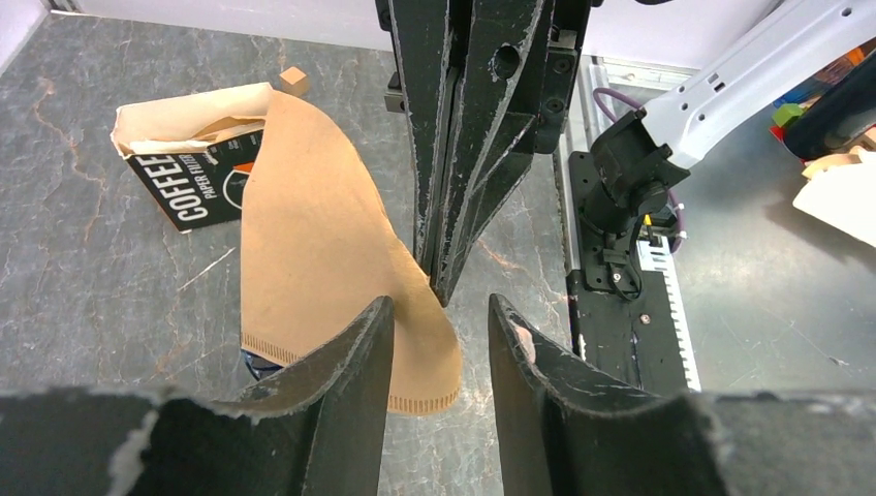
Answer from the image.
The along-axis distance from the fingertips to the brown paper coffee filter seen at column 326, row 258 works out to 0.03 metres.
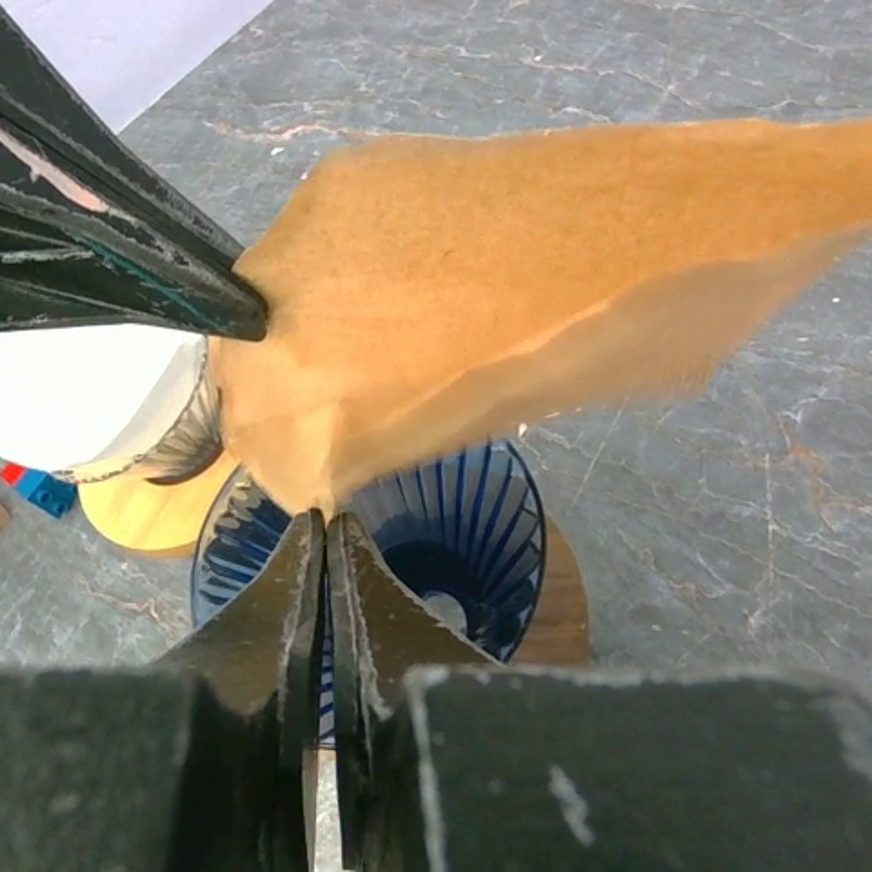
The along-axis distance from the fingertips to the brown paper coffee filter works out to 0.02 metres.
